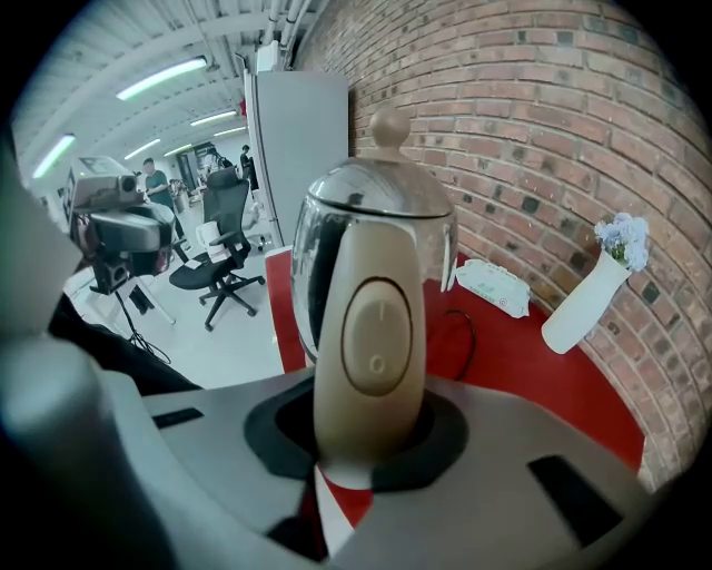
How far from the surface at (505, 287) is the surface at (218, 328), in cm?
168.6 cm
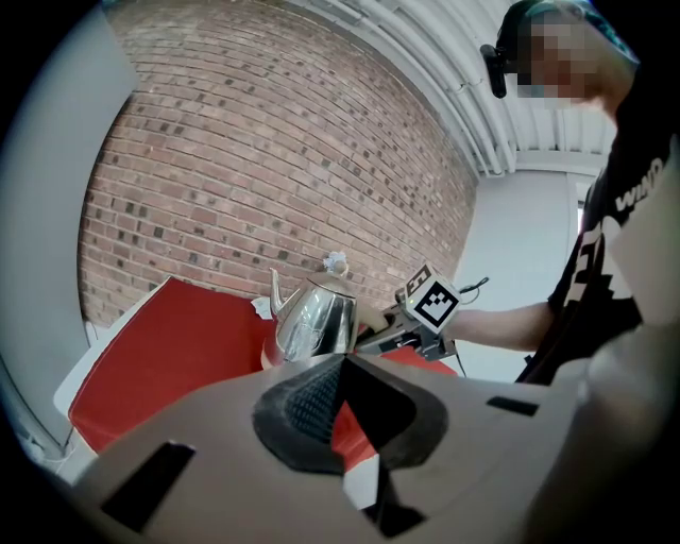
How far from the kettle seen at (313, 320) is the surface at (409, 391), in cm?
18.6 cm
